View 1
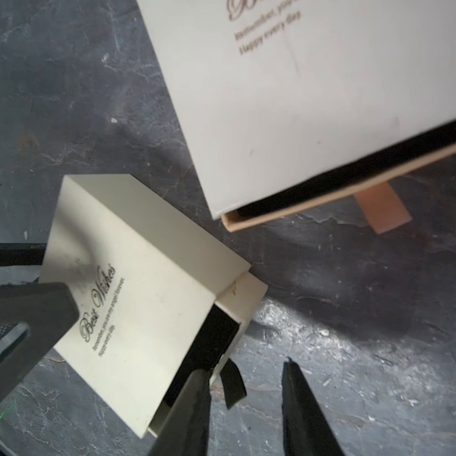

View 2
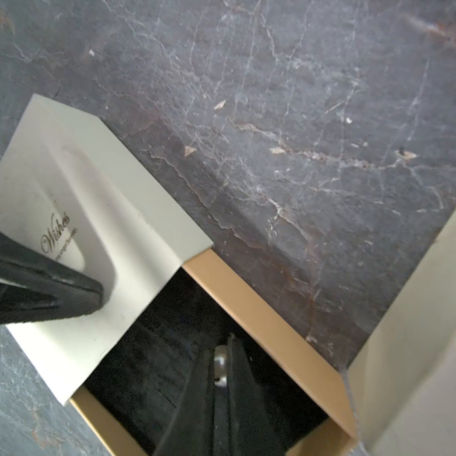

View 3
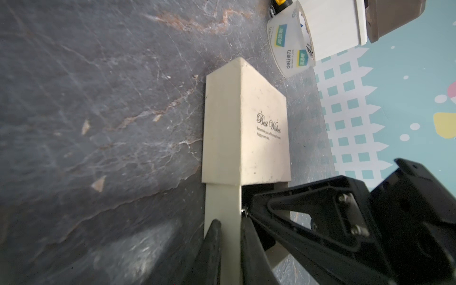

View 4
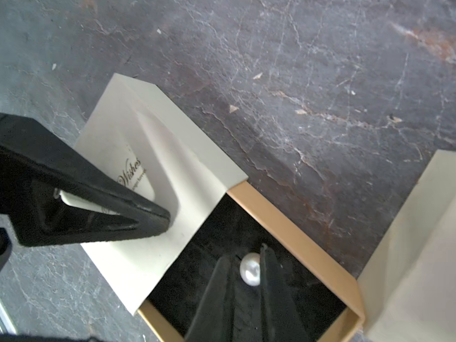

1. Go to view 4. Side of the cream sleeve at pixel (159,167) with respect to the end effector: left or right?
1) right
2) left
2
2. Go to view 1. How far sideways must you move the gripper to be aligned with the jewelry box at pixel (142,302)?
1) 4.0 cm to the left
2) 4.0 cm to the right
1
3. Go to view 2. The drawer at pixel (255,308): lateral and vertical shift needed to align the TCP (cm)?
1.5 cm to the right, 1.1 cm up
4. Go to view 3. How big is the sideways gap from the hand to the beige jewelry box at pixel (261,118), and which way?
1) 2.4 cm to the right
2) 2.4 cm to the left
1
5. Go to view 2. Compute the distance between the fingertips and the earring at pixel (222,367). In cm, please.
0.9 cm
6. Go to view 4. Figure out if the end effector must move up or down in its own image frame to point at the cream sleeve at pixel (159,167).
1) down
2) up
2
